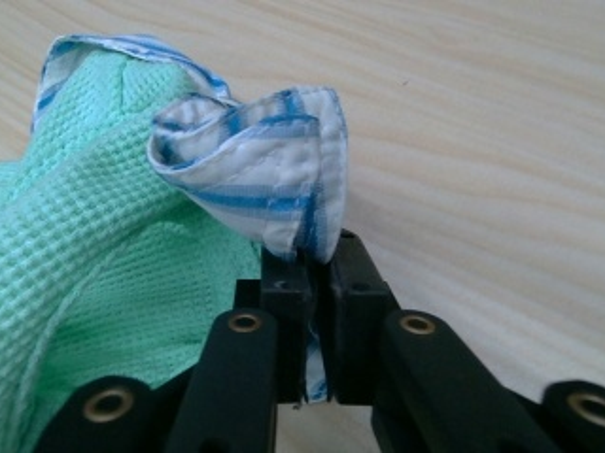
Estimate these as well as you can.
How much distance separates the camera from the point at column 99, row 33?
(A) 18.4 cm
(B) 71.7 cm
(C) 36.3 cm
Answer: A
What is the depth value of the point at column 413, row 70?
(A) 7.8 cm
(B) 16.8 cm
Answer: B
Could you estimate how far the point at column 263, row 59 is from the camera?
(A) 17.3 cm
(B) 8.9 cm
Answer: A
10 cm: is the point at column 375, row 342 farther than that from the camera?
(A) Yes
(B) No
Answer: B
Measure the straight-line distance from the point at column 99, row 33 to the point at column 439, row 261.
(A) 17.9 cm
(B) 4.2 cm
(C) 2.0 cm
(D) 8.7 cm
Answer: A
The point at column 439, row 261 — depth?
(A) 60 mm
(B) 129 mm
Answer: B
